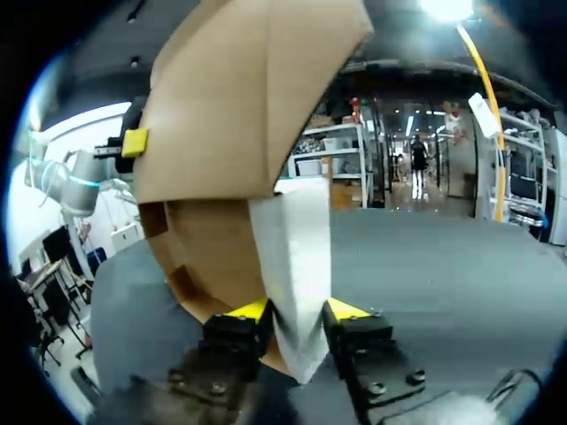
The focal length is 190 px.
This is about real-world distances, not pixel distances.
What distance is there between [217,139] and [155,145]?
7.4cm

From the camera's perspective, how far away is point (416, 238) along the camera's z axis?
0.979 ft

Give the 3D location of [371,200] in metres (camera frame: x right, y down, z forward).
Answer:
(1.162, -0.407, 2.671)

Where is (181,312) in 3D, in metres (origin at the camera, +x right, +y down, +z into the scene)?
(-0.147, 0.109, 0.187)

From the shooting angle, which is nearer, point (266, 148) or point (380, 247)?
point (266, 148)

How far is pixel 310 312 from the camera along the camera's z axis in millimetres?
92

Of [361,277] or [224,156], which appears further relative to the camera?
[361,277]

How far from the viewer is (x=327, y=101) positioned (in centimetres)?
222.2

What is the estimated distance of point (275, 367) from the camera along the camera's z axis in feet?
0.388

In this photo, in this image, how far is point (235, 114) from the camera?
6.7 centimetres

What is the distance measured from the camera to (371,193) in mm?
2622

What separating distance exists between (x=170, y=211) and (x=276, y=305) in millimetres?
171

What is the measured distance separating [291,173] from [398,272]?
292.5cm

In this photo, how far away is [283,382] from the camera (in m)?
0.105

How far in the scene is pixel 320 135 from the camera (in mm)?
2619

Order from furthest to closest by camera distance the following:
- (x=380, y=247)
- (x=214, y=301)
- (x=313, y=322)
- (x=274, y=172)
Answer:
(x=380, y=247)
(x=214, y=301)
(x=313, y=322)
(x=274, y=172)

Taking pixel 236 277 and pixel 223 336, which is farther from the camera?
pixel 236 277

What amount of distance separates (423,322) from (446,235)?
0.833 feet

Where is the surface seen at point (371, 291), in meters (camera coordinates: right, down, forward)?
(0.088, 0.075, 0.194)

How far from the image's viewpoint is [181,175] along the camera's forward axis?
0.090m

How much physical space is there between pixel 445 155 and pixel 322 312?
5.277 metres

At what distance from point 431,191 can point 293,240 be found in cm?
517.0

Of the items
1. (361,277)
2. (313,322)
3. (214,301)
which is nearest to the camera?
(313,322)
